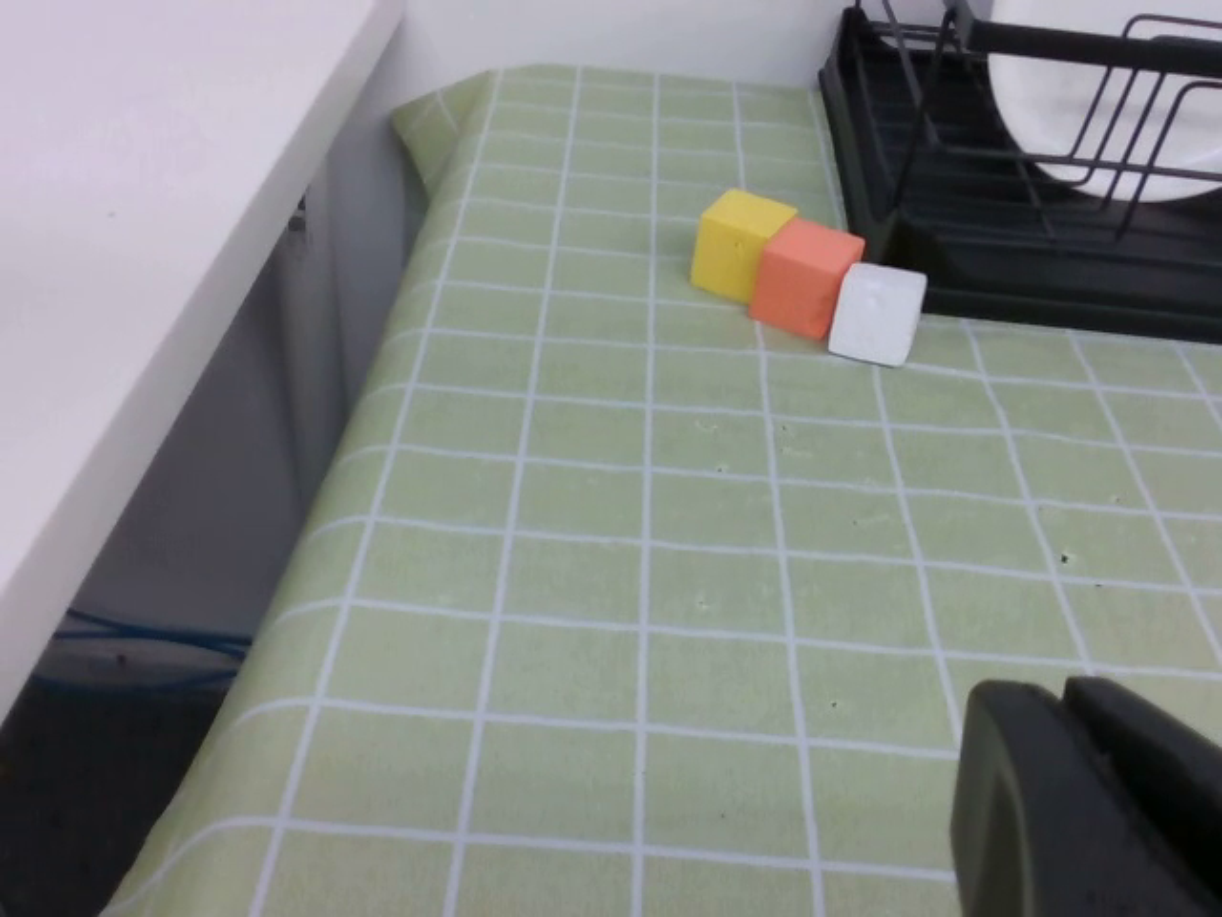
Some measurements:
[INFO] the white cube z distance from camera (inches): 19
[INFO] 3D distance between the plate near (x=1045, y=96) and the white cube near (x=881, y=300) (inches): 8
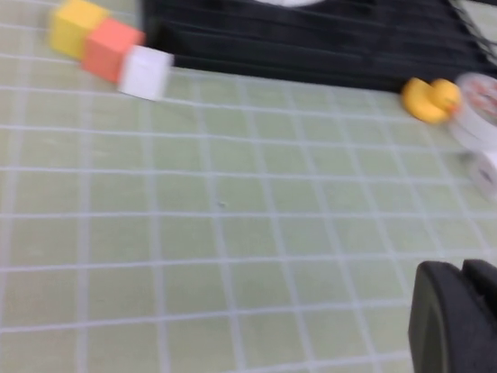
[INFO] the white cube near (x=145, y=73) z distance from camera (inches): 18
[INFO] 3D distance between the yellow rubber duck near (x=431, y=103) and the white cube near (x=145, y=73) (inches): 11
